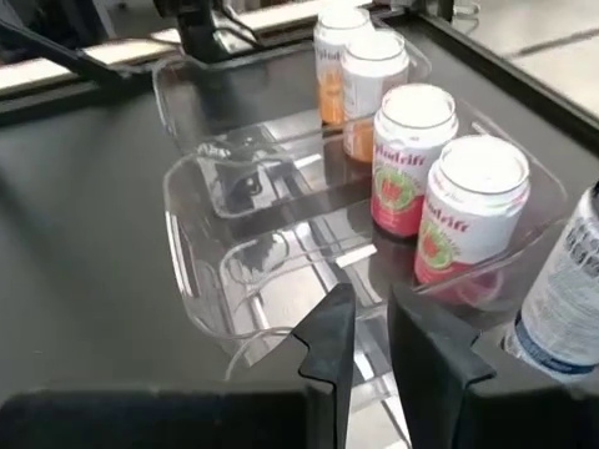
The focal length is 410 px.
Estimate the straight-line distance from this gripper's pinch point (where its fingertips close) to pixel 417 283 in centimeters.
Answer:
24.7

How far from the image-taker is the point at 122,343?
341mm

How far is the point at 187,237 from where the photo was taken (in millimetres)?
297

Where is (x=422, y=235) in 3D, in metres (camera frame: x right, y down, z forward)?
(0.093, 0.008, 0.299)

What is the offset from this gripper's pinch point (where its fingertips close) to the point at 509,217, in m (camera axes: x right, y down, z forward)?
(0.113, -0.024, 0.136)

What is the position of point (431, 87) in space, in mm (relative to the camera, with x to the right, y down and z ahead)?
(104, -108, 313)

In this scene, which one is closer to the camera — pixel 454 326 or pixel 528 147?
pixel 454 326

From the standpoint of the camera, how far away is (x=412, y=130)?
287 millimetres

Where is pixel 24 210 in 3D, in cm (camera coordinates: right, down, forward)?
(-29.9, -1.6, 46.6)

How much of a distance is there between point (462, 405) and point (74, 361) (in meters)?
0.354

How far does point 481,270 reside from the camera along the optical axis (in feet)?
0.878

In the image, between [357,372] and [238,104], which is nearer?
[357,372]

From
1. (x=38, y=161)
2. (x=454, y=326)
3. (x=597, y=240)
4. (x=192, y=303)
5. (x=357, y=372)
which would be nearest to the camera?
(x=454, y=326)

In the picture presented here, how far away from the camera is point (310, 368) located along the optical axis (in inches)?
2.42

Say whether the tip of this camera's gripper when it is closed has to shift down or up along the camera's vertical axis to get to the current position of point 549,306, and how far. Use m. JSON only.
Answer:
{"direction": "down", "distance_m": 0.028}

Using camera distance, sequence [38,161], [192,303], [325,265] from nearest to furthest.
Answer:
[192,303]
[325,265]
[38,161]

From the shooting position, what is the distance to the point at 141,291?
375mm

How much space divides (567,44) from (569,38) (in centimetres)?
8.2

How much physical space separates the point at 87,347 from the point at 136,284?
2.51 inches

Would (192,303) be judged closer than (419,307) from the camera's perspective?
No

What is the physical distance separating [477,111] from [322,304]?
0.499 m

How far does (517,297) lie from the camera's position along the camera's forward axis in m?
0.319

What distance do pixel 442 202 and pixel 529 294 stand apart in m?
0.082

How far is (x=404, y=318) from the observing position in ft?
0.280

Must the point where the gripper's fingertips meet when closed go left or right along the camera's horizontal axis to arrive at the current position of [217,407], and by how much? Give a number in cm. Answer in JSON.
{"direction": "left", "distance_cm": 2.7}

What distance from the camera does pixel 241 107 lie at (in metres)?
0.559

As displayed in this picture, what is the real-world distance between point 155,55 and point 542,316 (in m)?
0.652
